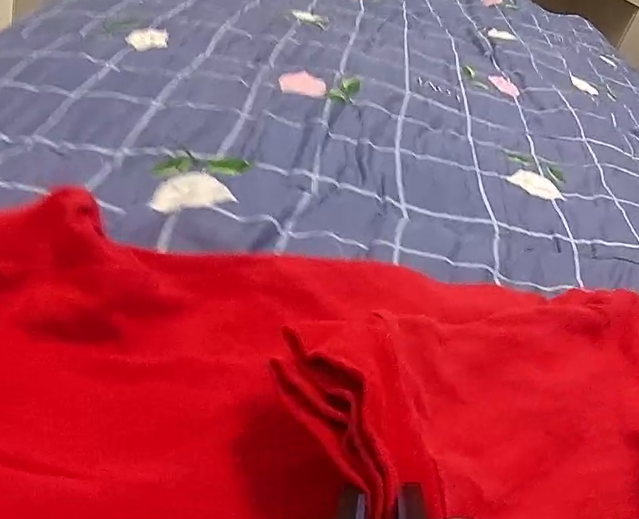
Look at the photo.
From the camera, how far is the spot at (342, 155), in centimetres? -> Roughly 40.4 centimetres
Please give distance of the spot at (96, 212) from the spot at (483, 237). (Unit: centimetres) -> Roughly 24.6 centimetres
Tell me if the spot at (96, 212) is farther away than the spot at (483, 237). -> No
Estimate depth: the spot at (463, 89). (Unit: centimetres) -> Roughly 59.8 centimetres
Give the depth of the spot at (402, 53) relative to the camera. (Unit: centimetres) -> Roughly 63.3 centimetres
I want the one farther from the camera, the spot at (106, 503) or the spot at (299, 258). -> The spot at (299, 258)
